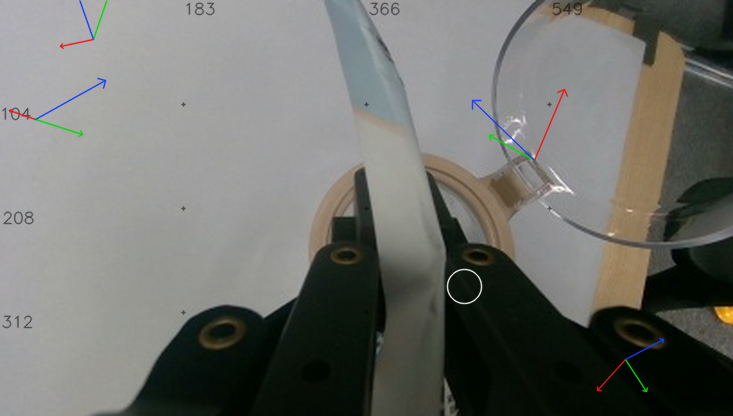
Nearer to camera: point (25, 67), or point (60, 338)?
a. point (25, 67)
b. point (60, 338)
b
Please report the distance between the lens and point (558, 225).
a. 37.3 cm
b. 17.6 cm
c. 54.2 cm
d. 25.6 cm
d
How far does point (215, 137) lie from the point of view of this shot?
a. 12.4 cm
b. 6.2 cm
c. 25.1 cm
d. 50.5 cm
c
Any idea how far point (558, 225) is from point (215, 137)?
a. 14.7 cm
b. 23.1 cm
b
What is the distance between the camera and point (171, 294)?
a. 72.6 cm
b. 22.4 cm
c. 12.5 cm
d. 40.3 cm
b
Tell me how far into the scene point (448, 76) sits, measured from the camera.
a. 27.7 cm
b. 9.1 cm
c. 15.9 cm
a
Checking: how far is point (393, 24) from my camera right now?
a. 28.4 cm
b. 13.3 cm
a
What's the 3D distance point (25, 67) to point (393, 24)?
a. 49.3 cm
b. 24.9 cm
b
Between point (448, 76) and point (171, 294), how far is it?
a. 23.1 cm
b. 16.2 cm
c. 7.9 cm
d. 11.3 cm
a
